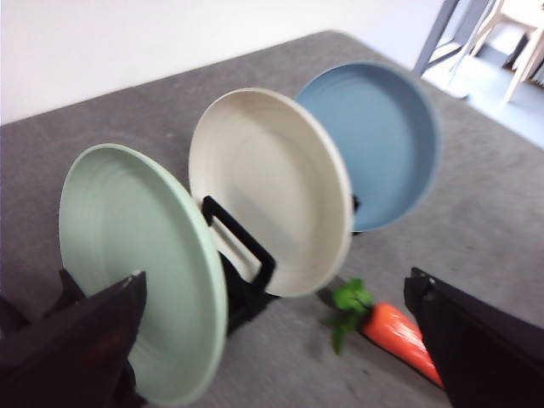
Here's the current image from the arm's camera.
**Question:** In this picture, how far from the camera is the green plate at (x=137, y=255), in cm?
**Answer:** Depth: 32 cm.

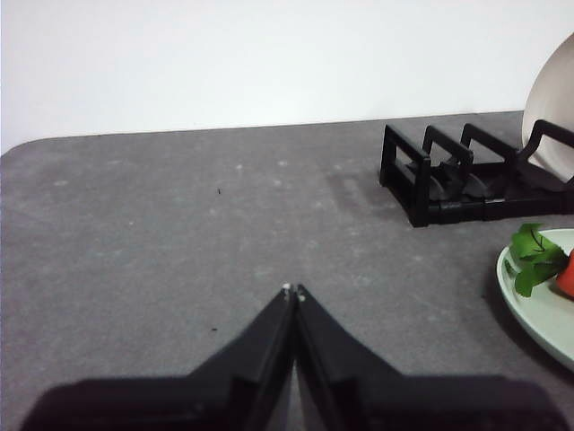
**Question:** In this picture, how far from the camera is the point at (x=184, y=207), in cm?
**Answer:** Depth: 49 cm.

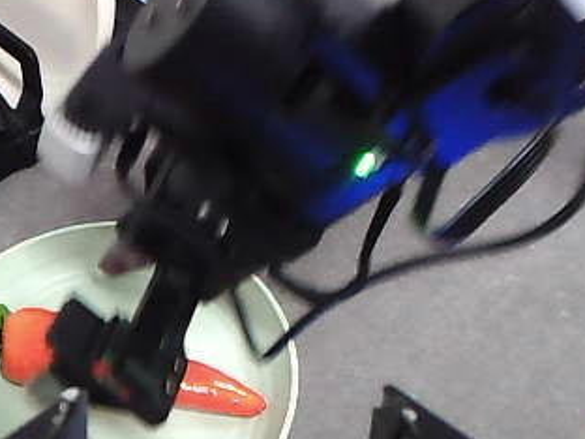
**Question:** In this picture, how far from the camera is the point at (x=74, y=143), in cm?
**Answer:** Depth: 33 cm.

